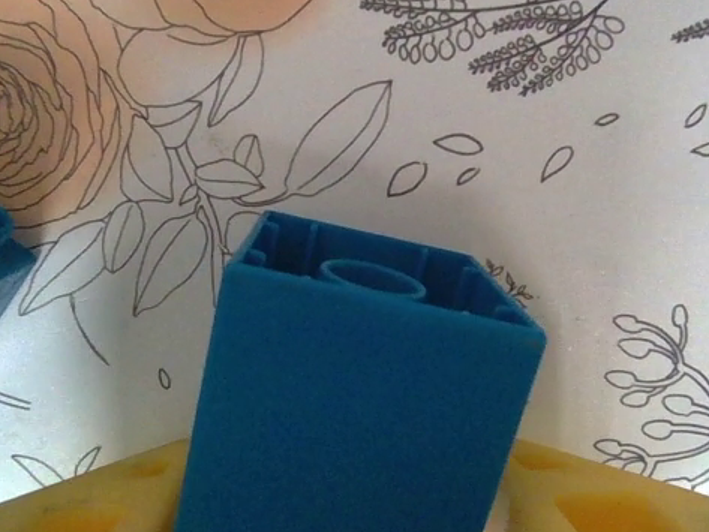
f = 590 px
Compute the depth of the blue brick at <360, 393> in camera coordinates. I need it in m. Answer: Looks like 0.059 metres.
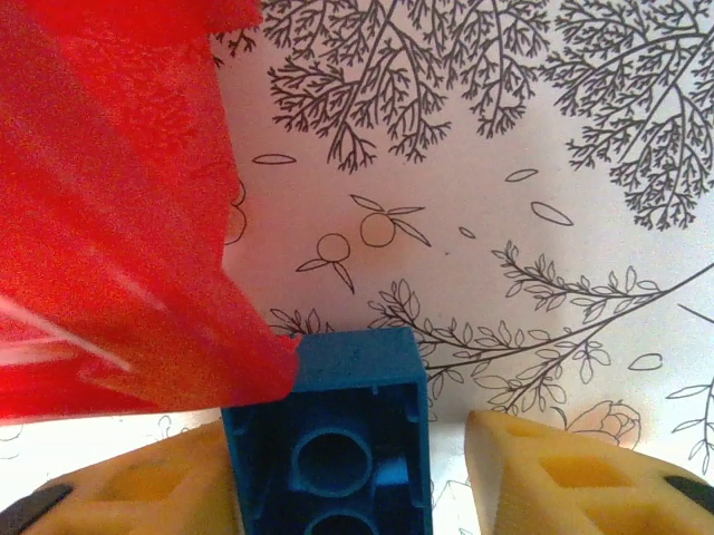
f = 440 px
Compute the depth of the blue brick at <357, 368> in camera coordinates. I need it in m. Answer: Looks like 0.070 metres.
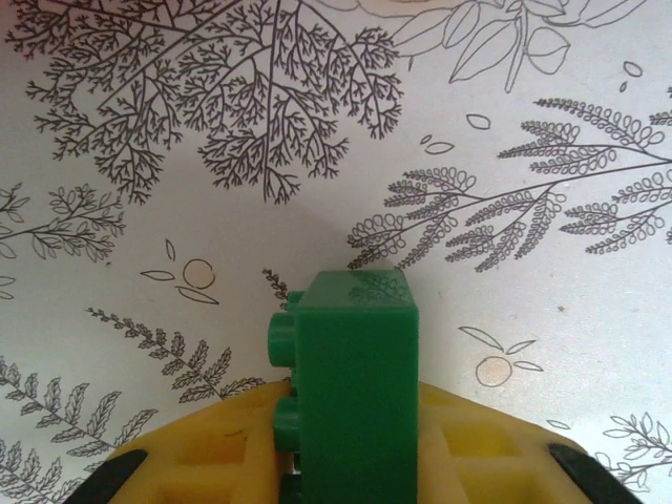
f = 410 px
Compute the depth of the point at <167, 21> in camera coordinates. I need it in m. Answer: Looks like 0.088 metres.
